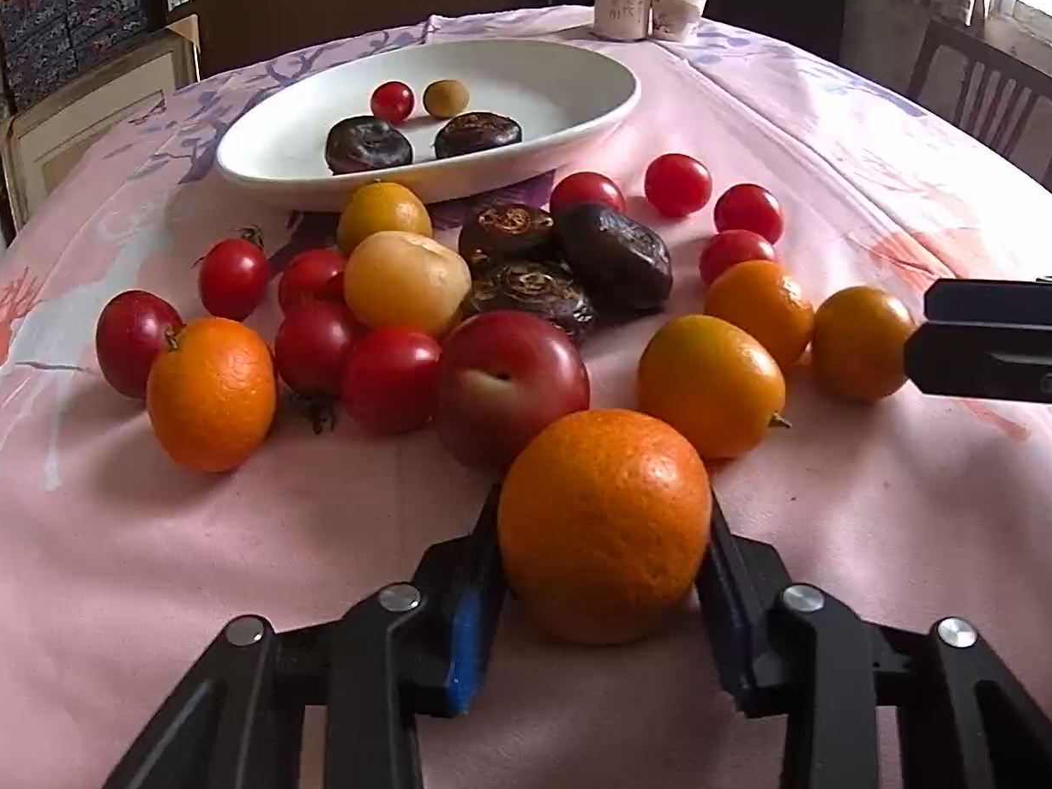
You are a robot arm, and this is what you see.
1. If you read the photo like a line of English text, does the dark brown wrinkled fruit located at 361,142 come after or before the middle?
Before.
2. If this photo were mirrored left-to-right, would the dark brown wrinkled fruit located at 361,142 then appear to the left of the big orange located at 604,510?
No.
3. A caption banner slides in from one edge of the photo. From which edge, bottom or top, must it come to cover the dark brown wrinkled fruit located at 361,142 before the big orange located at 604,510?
Top.
